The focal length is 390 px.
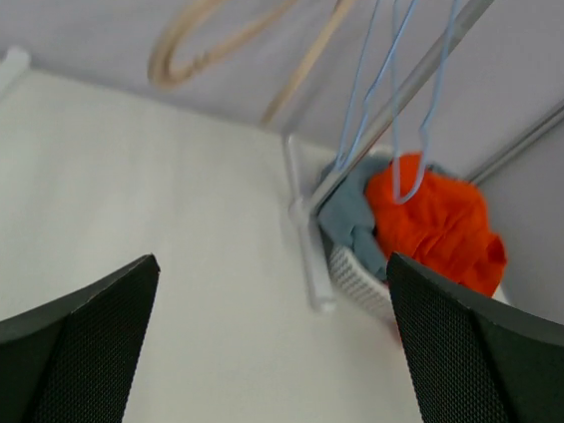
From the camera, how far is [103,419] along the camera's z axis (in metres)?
0.101

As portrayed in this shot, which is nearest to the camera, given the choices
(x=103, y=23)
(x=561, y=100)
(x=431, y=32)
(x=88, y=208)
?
(x=88, y=208)

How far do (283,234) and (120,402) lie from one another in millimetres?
551

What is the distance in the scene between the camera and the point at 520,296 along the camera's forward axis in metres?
0.910

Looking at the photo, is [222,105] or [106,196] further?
[222,105]

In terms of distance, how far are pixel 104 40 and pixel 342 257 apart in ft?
1.662

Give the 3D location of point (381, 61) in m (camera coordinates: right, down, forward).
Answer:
(0.182, -0.274, 0.714)

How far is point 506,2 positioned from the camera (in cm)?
65.2

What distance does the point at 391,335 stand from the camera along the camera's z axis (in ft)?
2.094

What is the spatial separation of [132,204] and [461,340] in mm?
545

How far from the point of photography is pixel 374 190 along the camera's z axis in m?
0.603

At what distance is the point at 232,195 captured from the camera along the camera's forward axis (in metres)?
0.662

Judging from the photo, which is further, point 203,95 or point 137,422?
point 203,95

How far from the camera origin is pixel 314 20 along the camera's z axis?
63.3 centimetres

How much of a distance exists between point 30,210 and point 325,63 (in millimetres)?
525

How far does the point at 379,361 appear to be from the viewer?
598mm

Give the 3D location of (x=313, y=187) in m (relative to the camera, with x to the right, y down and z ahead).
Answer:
(0.062, -0.048, 0.767)

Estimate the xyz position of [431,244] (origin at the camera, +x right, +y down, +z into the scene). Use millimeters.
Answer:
(222, 50, 579)

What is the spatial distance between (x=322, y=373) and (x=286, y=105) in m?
0.494

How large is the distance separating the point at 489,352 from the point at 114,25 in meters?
0.674

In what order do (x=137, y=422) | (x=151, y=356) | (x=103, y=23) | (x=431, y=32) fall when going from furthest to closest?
(x=431, y=32) > (x=103, y=23) > (x=151, y=356) > (x=137, y=422)

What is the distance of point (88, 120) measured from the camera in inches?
24.32
